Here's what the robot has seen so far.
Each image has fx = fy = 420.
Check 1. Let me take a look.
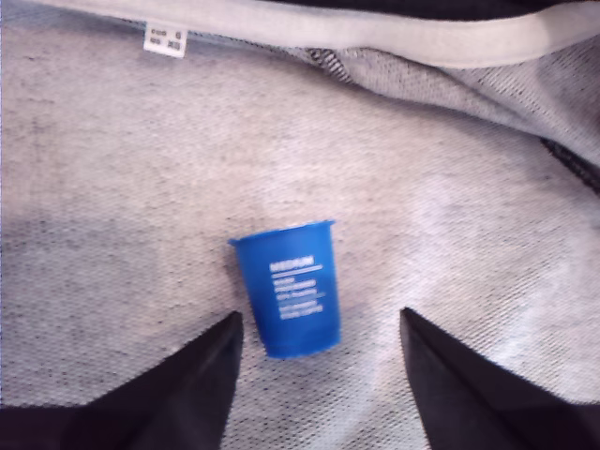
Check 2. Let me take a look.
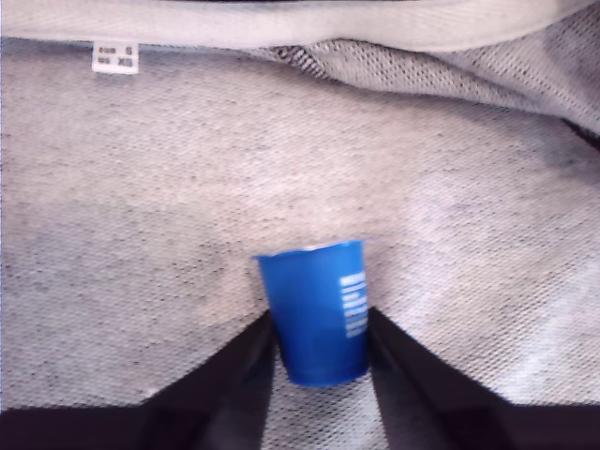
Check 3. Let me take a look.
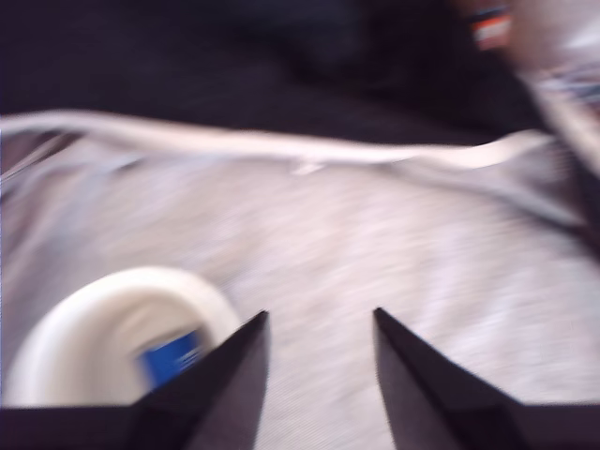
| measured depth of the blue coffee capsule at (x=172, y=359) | 212 millimetres |
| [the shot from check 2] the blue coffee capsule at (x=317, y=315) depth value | 108 millimetres |
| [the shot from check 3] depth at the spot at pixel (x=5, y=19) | 173 millimetres |
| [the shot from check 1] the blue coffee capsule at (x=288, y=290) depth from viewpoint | 117 millimetres |
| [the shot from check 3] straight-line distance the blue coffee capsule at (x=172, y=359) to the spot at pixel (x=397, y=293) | 141 millimetres |
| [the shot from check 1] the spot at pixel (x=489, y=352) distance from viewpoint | 153 millimetres |
